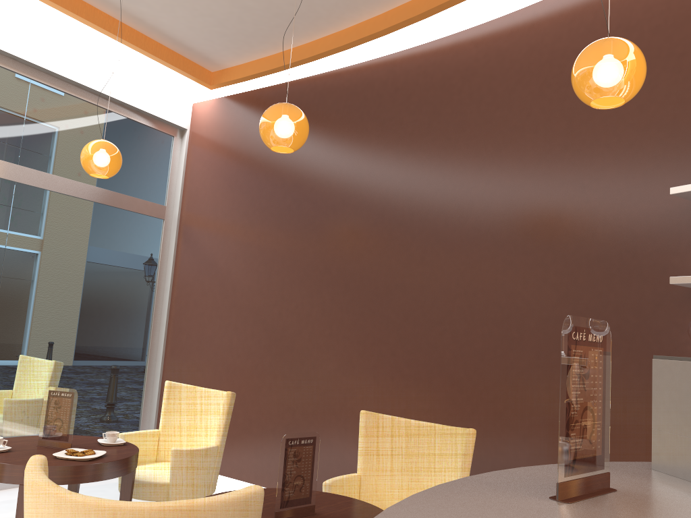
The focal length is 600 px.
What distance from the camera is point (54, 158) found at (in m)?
5.25

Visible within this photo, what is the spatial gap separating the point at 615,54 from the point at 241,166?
13.3 ft

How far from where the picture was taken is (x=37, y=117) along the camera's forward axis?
5121 mm

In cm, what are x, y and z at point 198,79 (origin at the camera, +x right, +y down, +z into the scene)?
(-147, -179, 596)

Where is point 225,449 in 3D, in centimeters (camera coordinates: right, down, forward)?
(-110, 174, 546)

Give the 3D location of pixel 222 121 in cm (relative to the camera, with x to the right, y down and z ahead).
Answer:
(-127, -141, 615)

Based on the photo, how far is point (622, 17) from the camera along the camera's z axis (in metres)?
3.60

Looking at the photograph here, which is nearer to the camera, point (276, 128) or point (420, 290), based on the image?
point (276, 128)

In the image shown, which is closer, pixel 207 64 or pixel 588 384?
pixel 588 384

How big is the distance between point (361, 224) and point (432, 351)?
49.0 inches

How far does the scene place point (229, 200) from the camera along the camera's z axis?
592cm

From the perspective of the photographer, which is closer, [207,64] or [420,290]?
[420,290]

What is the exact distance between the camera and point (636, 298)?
3296 millimetres

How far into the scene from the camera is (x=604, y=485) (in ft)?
4.82

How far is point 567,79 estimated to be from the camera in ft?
12.6

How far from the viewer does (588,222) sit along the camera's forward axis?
11.8ft

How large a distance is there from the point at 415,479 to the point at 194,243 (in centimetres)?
366

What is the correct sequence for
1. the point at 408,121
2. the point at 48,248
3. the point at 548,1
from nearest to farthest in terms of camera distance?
the point at 548,1 < the point at 408,121 < the point at 48,248

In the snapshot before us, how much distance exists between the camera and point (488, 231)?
4133 millimetres

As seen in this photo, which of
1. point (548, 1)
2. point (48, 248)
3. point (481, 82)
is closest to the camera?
point (548, 1)

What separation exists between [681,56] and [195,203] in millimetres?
4510

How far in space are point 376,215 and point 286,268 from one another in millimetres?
1038

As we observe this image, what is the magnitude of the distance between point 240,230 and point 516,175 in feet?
9.16
